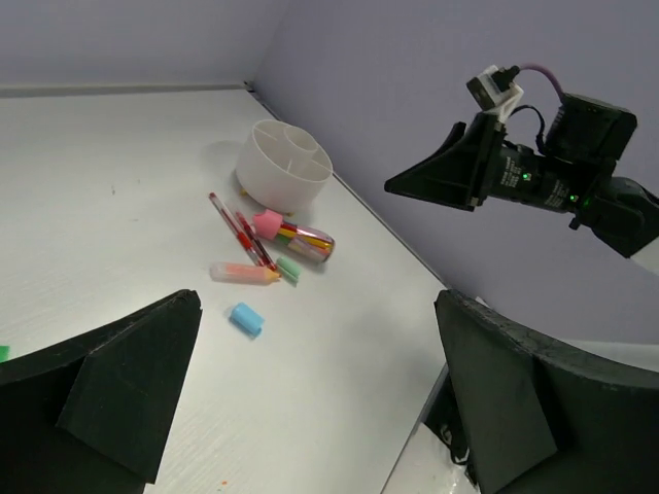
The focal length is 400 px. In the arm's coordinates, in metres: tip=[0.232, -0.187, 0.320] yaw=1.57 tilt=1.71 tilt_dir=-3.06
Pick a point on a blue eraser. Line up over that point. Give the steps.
Blue eraser: at (243, 316)
Going straight down, the gripper lands: below the image
Gap right in the image ≈ 0.052 m
Gap up in the image ≈ 0.220 m
Image right, in the arm's axes = (cos(yaw), sin(yaw)) = (cos(1.57), sin(1.57)) = (0.001, 1.000)
Image up, in the arm's axes = (-sin(yaw), cos(yaw)) = (-1.000, 0.001)
Move = gap right × image right + gap up × image up = 0.052 × (0.001, 1.000) + 0.220 × (-1.000, 0.001) = (-0.220, 0.052) m
New position = tip + move = (0.232, -0.187) + (-0.220, 0.052) = (0.012, -0.135) m
Length of the move = √((-0.220)² + 0.052²) = 0.226 m
Lined up to begin with (within 0.02 m)? 0.226 ≥ 0.02, so no
